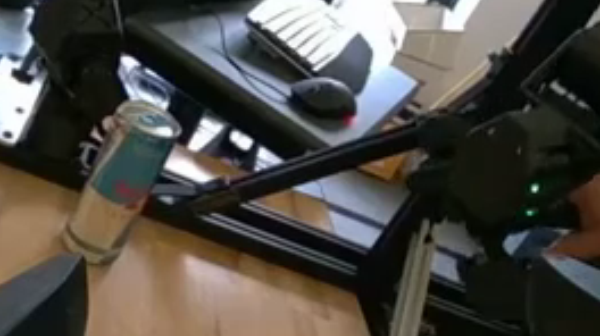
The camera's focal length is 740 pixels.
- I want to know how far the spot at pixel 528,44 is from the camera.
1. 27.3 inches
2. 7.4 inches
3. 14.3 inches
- 1. 27.3 inches
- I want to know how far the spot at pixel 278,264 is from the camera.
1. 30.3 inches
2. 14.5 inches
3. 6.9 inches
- 1. 30.3 inches
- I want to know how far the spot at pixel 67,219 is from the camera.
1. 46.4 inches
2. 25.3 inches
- 2. 25.3 inches
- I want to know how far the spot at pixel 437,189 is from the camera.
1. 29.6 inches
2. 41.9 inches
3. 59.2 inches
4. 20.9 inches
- 1. 29.6 inches
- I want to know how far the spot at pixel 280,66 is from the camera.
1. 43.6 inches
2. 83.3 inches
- 1. 43.6 inches
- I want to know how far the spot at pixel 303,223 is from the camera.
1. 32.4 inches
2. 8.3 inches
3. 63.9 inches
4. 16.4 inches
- 1. 32.4 inches
